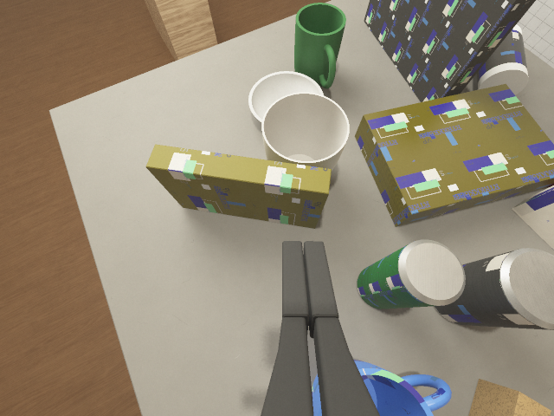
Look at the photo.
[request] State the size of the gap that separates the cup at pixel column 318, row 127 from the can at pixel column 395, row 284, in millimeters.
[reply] 115 millimetres
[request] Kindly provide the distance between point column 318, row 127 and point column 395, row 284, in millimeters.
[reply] 226 millimetres
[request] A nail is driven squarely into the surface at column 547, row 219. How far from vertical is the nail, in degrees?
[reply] 90°
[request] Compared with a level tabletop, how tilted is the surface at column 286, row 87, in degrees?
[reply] 40°
